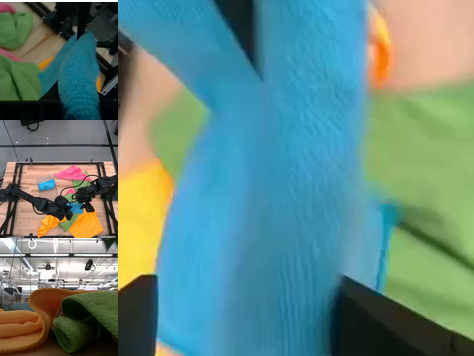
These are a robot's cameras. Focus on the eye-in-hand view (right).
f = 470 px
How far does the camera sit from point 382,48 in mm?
367mm

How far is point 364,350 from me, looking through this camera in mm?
87mm

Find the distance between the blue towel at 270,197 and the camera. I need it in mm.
102mm

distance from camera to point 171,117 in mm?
372mm

